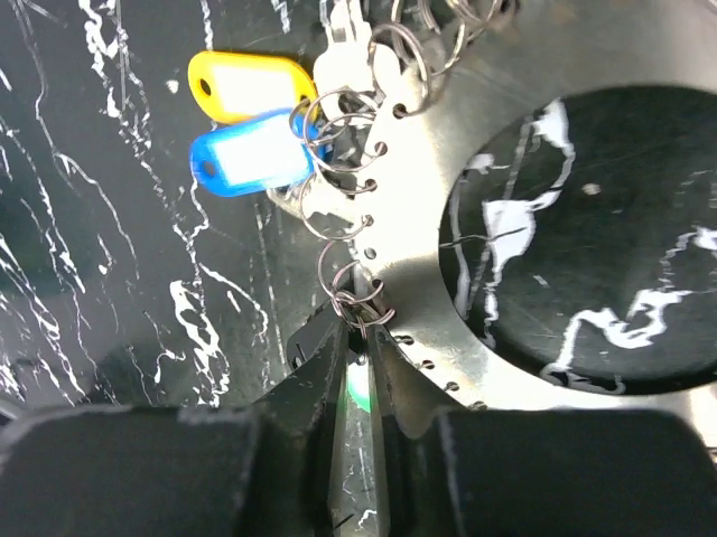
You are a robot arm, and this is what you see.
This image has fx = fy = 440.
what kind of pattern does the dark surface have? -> white marble-like veining
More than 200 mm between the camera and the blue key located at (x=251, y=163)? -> no
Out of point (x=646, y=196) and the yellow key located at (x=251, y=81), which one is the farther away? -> yellow key located at (x=251, y=81)
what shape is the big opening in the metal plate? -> It's round.
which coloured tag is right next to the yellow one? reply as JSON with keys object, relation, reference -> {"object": "blue tag", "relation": "next to", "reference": "yellow tag"}
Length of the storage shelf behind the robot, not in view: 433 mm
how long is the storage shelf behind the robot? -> 433 mm
